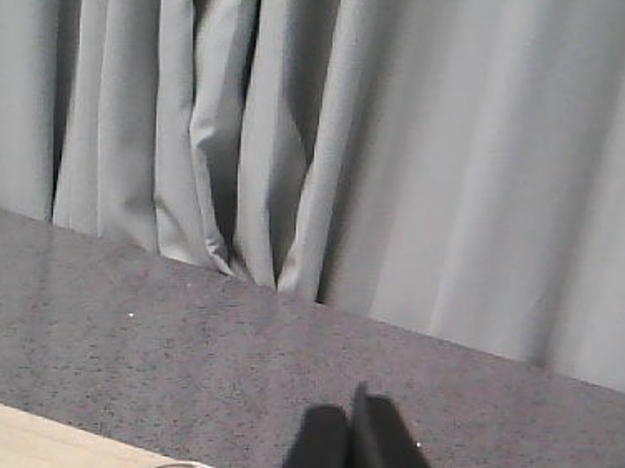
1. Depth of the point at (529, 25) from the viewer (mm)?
658 mm
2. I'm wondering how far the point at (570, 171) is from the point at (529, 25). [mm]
132 mm
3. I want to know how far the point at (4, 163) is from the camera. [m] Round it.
0.85 m
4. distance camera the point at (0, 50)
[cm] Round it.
81 cm
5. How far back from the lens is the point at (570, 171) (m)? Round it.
0.70 m
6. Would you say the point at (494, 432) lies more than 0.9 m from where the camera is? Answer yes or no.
No
